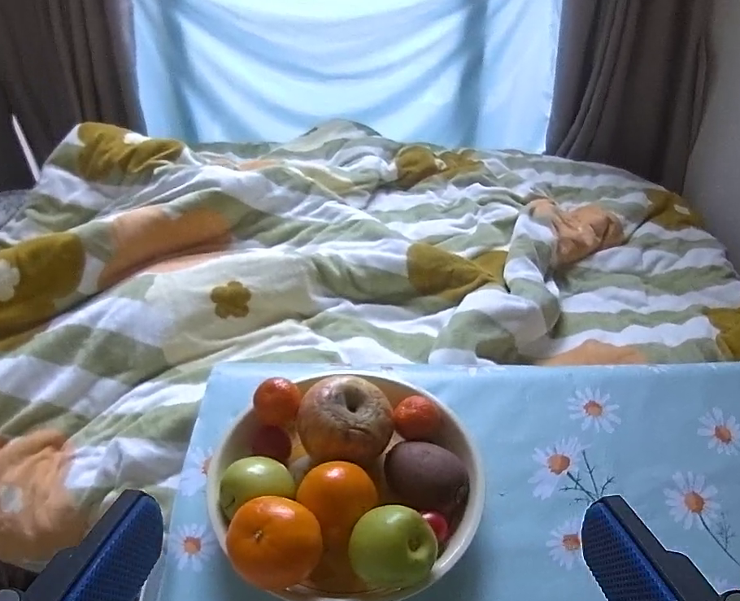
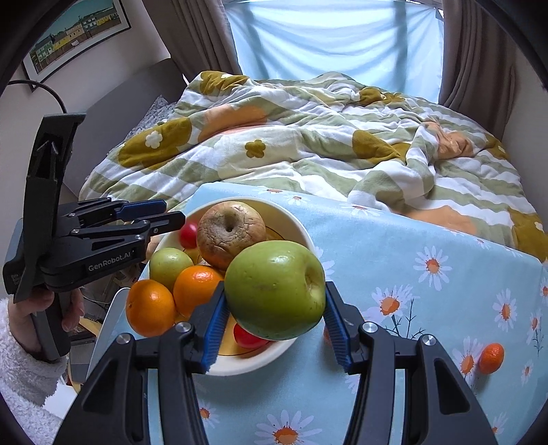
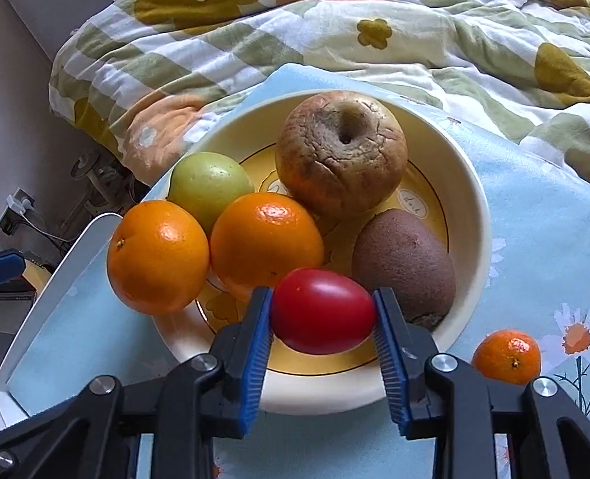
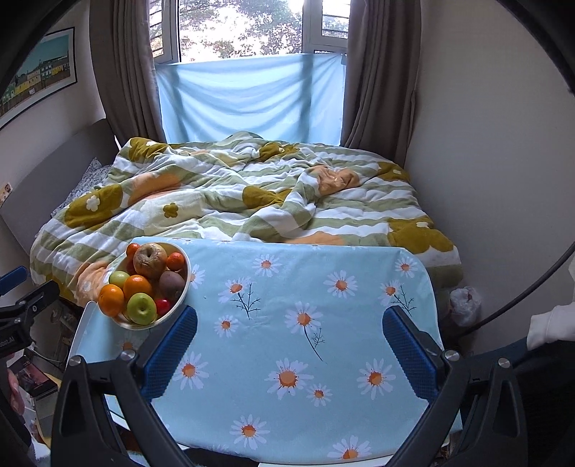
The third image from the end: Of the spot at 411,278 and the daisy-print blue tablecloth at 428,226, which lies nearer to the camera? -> That's the spot at 411,278.
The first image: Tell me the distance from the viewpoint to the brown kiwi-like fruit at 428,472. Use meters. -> Somewhere near 0.333 m.
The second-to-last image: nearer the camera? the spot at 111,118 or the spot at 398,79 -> The nearer one is the spot at 398,79.
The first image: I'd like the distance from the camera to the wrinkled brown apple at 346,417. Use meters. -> That's 0.340 m.
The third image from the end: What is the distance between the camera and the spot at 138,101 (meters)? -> The depth is 0.882 m.
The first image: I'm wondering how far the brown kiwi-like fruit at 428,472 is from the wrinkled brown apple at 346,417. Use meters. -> roughly 0.069 m
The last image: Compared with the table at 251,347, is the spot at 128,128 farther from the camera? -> Yes.
